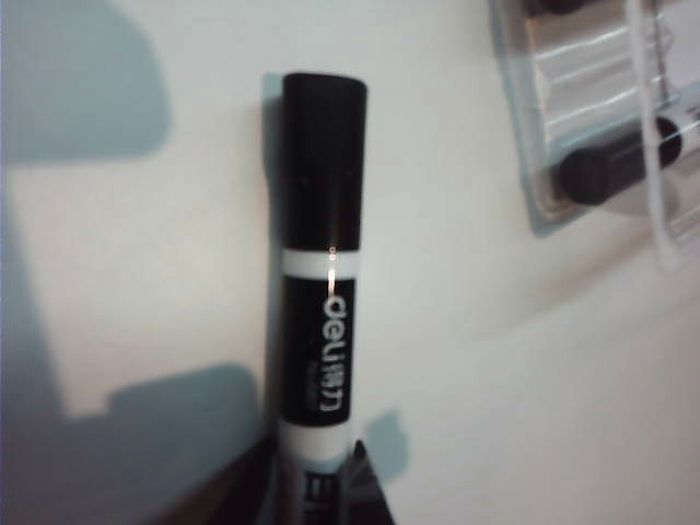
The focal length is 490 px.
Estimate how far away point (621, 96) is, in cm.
14.0
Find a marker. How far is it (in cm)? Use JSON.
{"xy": [324, 106], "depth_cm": 8.0}
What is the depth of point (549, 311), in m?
0.14
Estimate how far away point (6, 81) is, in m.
0.07
